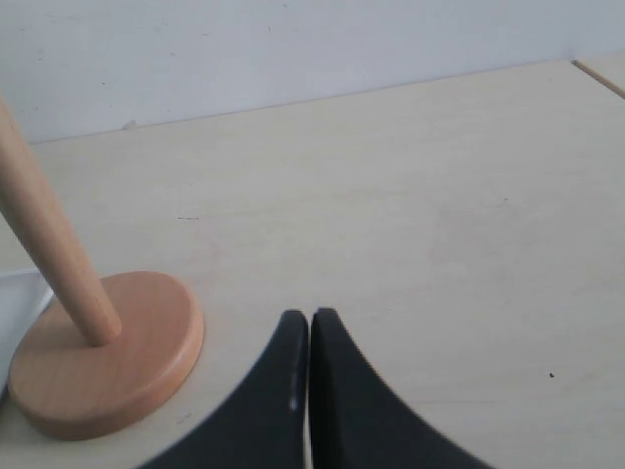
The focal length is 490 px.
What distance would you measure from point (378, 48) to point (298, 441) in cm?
63.0

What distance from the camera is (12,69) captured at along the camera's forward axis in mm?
624

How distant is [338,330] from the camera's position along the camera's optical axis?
102 mm

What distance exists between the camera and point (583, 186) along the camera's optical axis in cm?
42.4

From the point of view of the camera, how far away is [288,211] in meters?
0.461

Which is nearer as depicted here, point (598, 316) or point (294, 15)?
point (598, 316)

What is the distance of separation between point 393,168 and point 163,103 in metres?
0.348

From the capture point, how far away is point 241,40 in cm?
61.6

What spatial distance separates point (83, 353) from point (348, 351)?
0.926ft

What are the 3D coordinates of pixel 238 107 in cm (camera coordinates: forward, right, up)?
(67.3, -10.2, 17.5)

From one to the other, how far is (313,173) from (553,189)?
22.4cm

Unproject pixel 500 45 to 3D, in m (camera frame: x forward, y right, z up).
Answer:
(0.639, 0.245, 0.247)

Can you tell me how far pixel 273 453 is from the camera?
0.209 feet

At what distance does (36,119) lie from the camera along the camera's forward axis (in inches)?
26.29

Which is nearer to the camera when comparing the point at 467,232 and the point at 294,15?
the point at 467,232

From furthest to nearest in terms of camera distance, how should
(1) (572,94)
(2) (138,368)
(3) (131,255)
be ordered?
1. (1) (572,94)
2. (3) (131,255)
3. (2) (138,368)

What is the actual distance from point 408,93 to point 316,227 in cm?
29.6

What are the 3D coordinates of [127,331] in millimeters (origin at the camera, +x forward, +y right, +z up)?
(334, -124, -65)

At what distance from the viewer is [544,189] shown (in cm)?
43.0

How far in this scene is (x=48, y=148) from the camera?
66.8 cm

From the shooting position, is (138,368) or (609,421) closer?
(609,421)

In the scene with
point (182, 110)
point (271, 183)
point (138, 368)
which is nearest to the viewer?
point (138, 368)

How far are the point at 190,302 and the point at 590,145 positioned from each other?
39.6 centimetres
